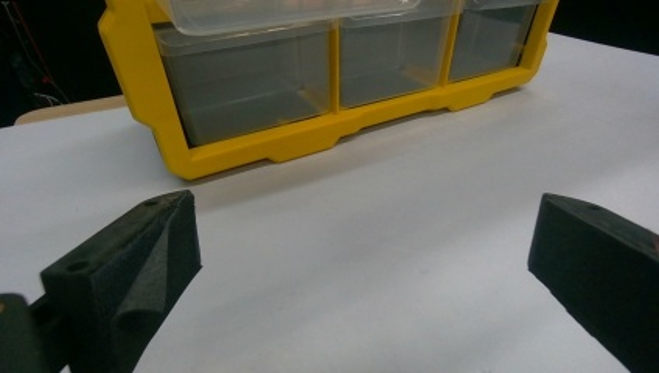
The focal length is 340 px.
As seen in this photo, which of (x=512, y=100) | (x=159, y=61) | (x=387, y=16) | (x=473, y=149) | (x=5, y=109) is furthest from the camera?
(x=5, y=109)

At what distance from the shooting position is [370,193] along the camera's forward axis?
0.238m

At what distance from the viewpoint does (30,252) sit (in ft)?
0.639

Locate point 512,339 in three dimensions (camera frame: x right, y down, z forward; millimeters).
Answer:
(82, 69, 151)

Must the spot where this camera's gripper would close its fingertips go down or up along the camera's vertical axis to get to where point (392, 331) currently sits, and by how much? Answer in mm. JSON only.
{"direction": "down", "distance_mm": 59}

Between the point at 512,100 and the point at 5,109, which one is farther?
the point at 5,109

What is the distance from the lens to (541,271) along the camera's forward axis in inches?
3.44

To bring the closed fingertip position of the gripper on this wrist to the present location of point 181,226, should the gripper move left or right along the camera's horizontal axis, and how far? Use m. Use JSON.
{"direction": "left", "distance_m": 0.047}

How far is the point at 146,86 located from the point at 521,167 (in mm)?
268

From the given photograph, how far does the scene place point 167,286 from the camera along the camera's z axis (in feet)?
0.251

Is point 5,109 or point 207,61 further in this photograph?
point 5,109

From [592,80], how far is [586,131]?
0.166 metres

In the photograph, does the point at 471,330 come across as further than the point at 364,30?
No

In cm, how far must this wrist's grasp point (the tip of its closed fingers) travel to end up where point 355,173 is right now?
14.6

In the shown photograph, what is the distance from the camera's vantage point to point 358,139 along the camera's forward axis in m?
0.302

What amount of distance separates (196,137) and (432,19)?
0.217m

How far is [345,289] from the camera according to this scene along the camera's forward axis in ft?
0.569

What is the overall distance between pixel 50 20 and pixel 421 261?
1874 mm

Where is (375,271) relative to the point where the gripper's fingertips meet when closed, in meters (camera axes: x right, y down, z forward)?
(0.015, 0.038, 0.070)

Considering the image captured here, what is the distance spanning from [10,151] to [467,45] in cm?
42.3

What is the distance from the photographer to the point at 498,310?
164mm

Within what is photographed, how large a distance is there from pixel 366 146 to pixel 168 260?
0.750ft

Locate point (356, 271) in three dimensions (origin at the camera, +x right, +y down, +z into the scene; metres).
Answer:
(0.015, 0.046, 0.183)

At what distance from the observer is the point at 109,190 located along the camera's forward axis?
24.2 cm

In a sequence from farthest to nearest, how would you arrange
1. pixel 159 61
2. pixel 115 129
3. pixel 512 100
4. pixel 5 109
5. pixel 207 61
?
1. pixel 5 109
2. pixel 512 100
3. pixel 115 129
4. pixel 207 61
5. pixel 159 61

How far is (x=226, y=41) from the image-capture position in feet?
0.671

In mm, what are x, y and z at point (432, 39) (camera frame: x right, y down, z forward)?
(92, -131, 299)
